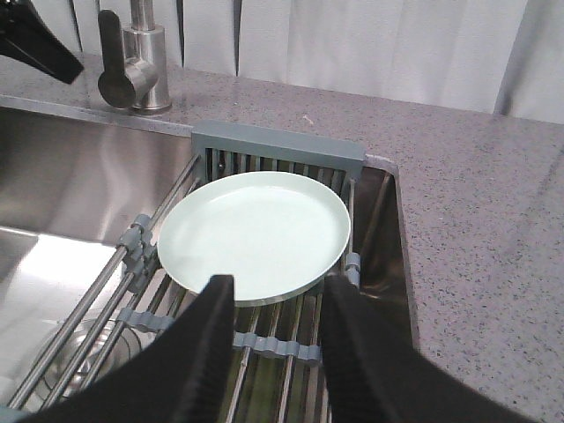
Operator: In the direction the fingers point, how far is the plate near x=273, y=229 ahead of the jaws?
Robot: roughly 29.8 centimetres
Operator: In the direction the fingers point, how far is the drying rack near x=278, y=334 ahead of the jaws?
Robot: roughly 20.7 centimetres
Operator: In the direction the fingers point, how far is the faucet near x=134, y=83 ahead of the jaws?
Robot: roughly 36.6 centimetres
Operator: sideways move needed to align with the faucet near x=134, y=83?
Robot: left 14.8 centimetres
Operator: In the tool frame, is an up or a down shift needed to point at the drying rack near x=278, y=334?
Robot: down
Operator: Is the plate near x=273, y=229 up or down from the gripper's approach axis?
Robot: down
